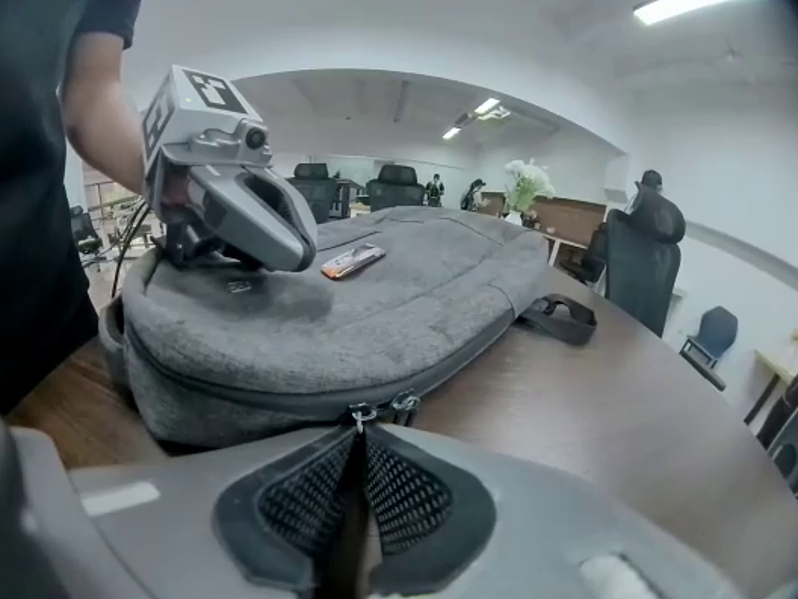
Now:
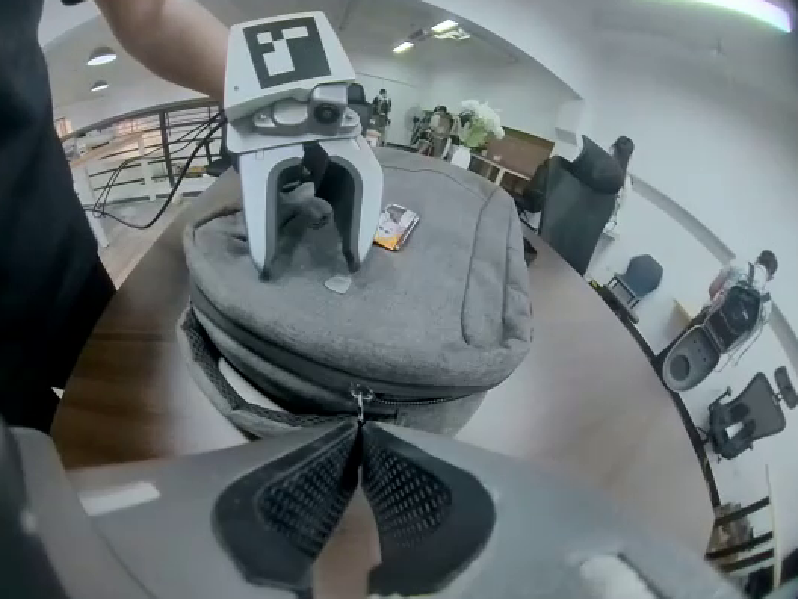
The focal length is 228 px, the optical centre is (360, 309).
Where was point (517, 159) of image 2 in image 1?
[571, 228]
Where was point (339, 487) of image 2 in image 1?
on the gripper
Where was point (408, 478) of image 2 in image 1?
on the gripper
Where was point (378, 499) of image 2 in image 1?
on the gripper
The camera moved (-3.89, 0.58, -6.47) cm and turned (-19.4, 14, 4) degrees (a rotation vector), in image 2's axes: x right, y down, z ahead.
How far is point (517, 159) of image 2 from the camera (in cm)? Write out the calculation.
Same point in image 1: (571, 228)
Lens distortion: too large to triangulate
Estimated depth ≈ 275.9 cm
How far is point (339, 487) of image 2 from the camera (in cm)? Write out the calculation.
Same point in image 1: it moves with the camera, so can't triangulate
Estimated depth ≈ 8.3 cm
